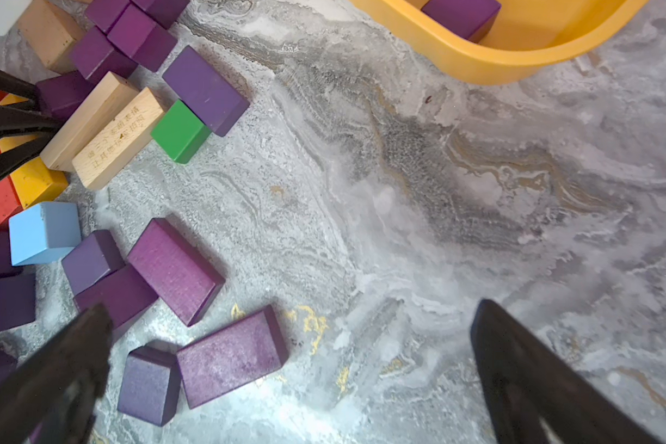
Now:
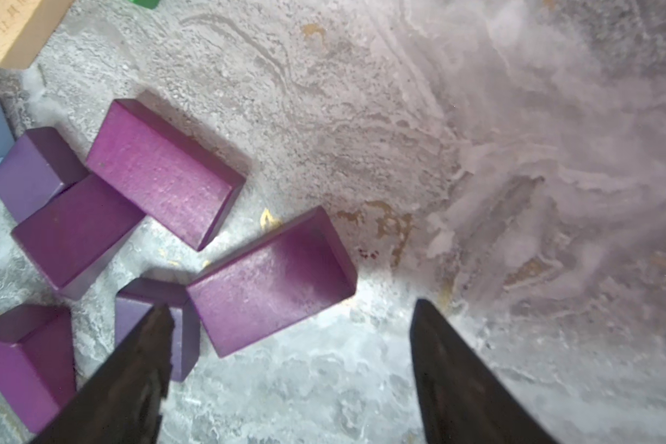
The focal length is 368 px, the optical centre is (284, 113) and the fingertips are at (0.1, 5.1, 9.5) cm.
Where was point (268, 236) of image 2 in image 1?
[234, 322]
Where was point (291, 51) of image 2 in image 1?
[263, 200]
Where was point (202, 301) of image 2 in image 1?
[184, 363]
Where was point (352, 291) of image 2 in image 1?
[284, 366]
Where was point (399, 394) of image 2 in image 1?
out of view
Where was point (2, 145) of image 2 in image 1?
[75, 238]
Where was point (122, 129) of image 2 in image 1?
[154, 237]
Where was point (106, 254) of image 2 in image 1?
[126, 324]
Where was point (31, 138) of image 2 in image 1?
[95, 236]
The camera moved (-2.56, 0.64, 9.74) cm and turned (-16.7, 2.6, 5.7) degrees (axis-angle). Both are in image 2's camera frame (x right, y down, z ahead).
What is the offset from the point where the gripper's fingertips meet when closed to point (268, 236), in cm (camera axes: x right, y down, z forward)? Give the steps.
In image 1: (234, 322)
Lens distortion: small, but non-square pixels can throw off triangulation
Estimated depth: about 14.2 cm
Right of the camera: about -0.6 cm
Down from the camera: about 4.4 cm
Offset = (right, down, depth) - fingertips = (-0.6, 4.4, 14.2) - (0.1, 5.1, 9.5) = (-0.7, -0.7, 4.7) cm
Would closing now pinch that exact spot? no
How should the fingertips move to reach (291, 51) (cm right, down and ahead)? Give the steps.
In image 1: (263, 200)
Lens distortion: small, but non-square pixels can throw off triangulation
Estimated depth: about 14.2 cm
Right of the camera: about 0.3 cm
Down from the camera: about -2.2 cm
Offset = (right, down, depth) - fingertips = (0.3, -2.2, 14.2) - (0.1, 5.1, 9.5) = (0.2, -7.3, 4.7) cm
Would closing now pinch that exact spot? no
